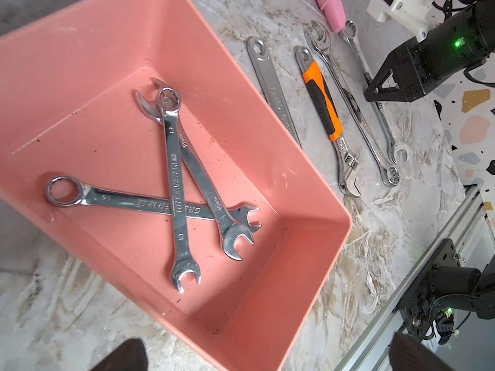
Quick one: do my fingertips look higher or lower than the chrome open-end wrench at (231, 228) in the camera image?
Lower
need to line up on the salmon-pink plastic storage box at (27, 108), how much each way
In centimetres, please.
Left: 15.1 cm, then up: 6.7 cm
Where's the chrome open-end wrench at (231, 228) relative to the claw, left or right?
Left
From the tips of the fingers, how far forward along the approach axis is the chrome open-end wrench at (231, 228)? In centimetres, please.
14.6 cm
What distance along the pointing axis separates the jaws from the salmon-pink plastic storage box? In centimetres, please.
10.5 cm
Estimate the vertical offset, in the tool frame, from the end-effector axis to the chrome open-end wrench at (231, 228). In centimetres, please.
Down: 4.0 cm
